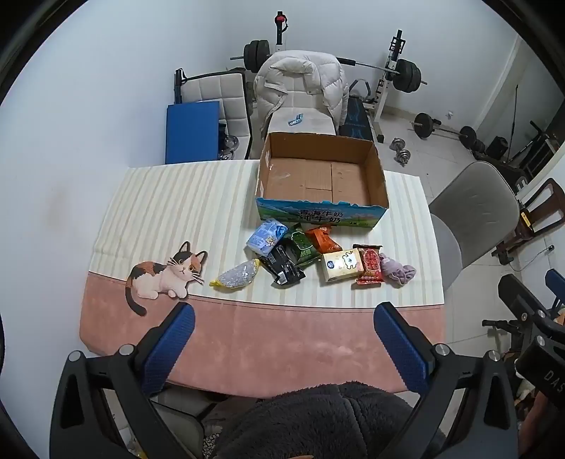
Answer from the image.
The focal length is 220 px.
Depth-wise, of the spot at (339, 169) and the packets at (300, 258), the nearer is the packets at (300, 258).
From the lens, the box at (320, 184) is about sixty-five centimetres away.
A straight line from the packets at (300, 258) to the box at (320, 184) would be twenty-five centimetres long.
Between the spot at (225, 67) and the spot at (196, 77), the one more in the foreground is the spot at (196, 77).
